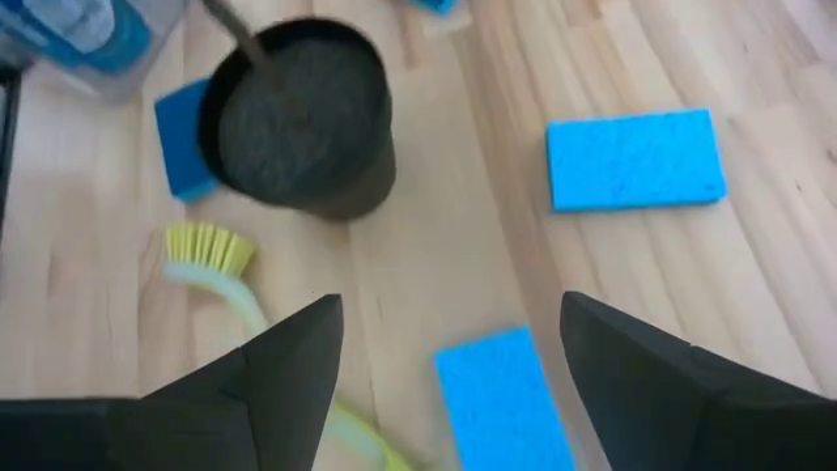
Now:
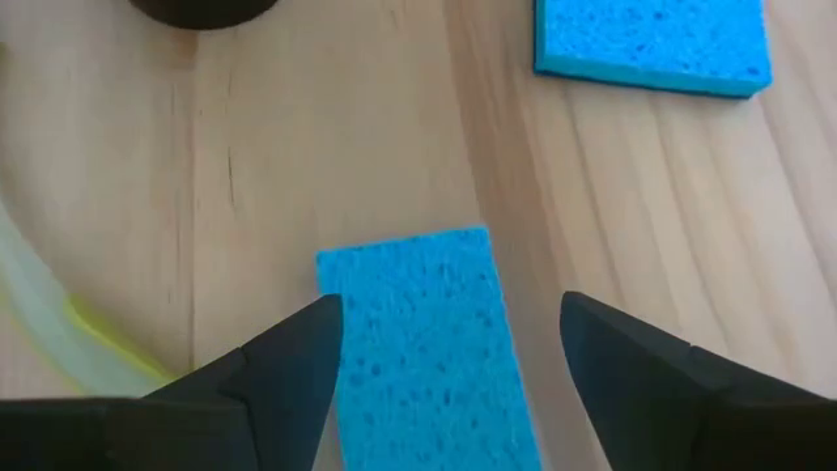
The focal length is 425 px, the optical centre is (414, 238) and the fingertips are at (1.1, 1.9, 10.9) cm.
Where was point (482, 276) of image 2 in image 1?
[528, 355]
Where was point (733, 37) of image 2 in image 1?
[692, 165]
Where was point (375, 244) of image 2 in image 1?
[464, 343]
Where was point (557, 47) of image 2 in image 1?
[563, 200]
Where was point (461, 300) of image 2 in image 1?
[516, 372]
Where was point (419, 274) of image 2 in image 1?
[490, 358]
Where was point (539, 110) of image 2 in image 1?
[560, 237]
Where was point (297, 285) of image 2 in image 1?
[424, 370]
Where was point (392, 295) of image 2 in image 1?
[477, 372]
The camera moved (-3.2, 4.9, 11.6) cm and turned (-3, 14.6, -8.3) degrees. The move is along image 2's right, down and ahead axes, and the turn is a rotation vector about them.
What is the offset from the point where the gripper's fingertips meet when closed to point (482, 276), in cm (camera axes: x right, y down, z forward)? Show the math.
Match in image 1: (528, 355)
Lens distortion: small
Without the rotation = (528, 355) rotated by (3, -14.6, 8.3) degrees = (401, 335)
Shift in x = 401 - 482 = -81 px
Pixels from centre = 401 - 414 = -13 px
Depth = (focal length * move right - pixels from centre * move ahead) / shift = (425 * (-3.2) - (-13) * 11.6) / (-81) = (-1360 - (-150.8)) / (-81) = -1209.2 / (-81) = 14.9 cm
Right of the camera = (x - centre x) * depth / focal length = (482 - 414) * 14.9 / 425 = 2.4 cm
Down from the camera = (y - centre y) * depth / focal length = (276 - 238) * 14.9 / 425 = 1.3 cm
From the fingertips = (right, down, depth) - fingertips = (2.4, 1.3, 14.9) - (1.1, 1.9, 10.9) = (1.3, -0.6, 4.0) cm
Would the fingertips close on that exact spot? no
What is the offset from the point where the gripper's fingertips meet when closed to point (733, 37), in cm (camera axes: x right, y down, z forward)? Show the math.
Match in image 1: (692, 165)
Lens distortion: small
Without the rotation = (692, 165) rotated by (3, -14.6, 8.3) degrees = (567, 181)
Shift in x = 567 - 733 = -166 px
Pixels from centre = 567 - 414 = 153 px
Depth = (focal length * move right - pixels from centre * move ahead) / shift = (425 * (-3.2) - 153 * 11.6) / (-166) = (-1360 - 1774.8) / (-166) = -3134.8 / (-166) = 18.9 cm
Right of the camera ~ 14.4 cm
Down from the camera ~ -9.1 cm
From the fingertips = (right, down, depth) - fingertips = (14.4, -9.1, 18.9) - (1.1, 1.9, 10.9) = (13.3, -11.0, 8.0) cm
Would the fingertips close on that exact spot? no
